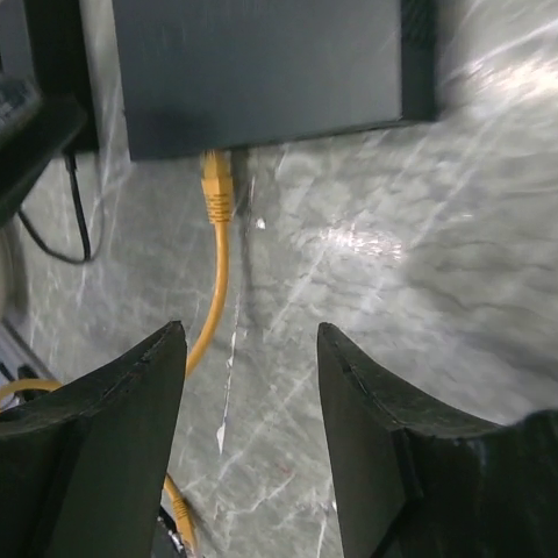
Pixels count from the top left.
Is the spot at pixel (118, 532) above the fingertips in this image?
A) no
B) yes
A
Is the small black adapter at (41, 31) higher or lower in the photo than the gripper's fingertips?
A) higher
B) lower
A
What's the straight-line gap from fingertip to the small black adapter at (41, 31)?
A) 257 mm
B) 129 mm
A
